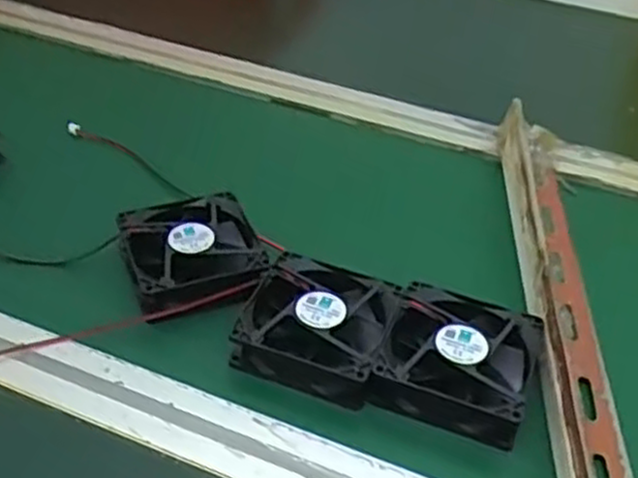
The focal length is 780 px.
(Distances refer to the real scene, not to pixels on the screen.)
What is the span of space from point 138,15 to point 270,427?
0.504 meters

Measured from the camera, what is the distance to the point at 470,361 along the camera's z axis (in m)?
0.419

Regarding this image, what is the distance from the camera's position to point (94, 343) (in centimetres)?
43.8

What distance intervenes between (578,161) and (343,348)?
0.292 m

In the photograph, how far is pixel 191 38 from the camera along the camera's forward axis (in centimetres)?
79.8

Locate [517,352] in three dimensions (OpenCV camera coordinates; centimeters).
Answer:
(11.0, 6.3, 43.5)

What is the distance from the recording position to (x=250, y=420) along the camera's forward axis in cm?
40.1

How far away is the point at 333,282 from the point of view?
45.8 cm

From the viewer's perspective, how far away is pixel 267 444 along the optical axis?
39.4 centimetres

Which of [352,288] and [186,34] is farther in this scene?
[186,34]

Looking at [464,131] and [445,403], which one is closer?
[445,403]

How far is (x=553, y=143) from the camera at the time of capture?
620 millimetres

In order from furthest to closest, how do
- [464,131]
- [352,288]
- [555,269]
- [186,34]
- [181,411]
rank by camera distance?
[186,34] > [464,131] > [555,269] > [352,288] > [181,411]

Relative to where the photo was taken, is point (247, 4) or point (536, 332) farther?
point (247, 4)

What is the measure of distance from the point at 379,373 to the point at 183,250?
14.5cm

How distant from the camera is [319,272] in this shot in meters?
0.463

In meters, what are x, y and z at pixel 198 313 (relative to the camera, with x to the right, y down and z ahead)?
(-0.071, 0.044, 0.456)

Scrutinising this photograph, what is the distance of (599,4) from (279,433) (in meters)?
0.685

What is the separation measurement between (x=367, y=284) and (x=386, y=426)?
82 millimetres

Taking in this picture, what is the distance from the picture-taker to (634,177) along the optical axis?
0.601 m

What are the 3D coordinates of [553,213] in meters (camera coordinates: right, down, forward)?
(0.166, -0.018, 0.556)

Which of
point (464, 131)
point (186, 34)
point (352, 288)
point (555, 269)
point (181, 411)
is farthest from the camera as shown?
point (186, 34)

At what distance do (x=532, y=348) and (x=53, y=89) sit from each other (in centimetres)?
42.0
